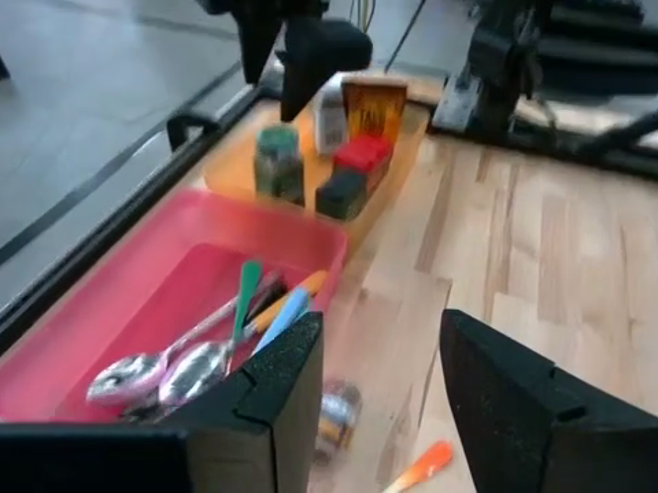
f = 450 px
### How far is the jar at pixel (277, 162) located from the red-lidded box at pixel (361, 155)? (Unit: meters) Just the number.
0.091

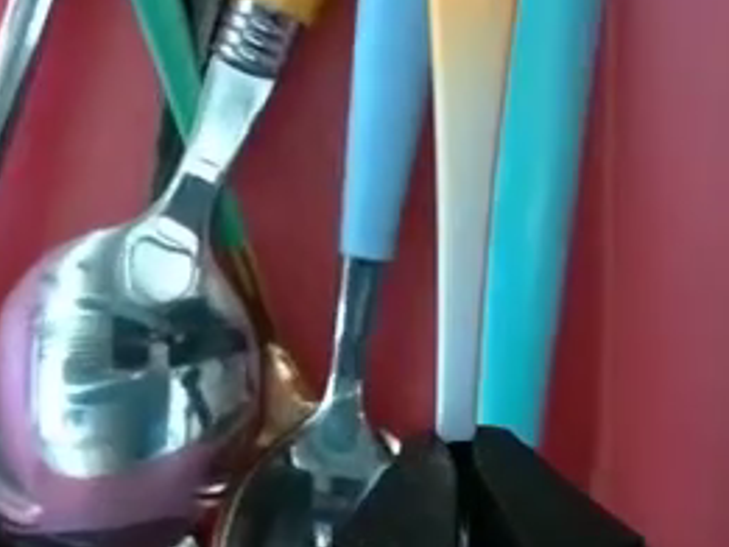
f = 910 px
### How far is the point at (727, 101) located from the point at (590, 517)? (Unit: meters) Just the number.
0.082

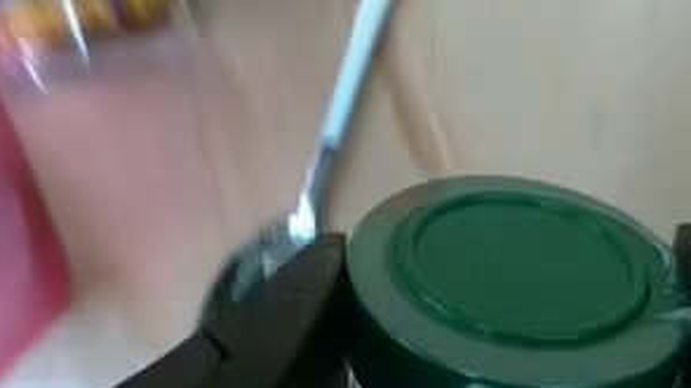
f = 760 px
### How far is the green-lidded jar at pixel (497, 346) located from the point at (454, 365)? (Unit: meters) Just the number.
0.006

